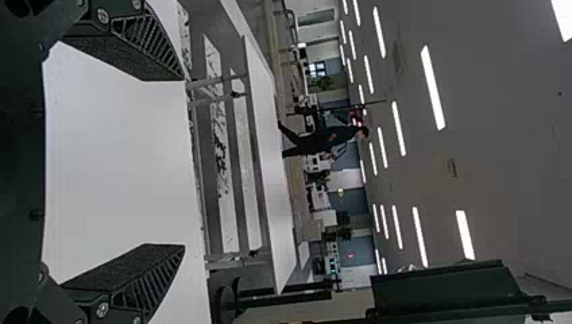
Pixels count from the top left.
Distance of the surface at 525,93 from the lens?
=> 2.38 metres
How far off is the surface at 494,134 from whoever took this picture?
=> 2.92 metres
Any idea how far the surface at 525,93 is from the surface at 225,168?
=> 2.72 metres
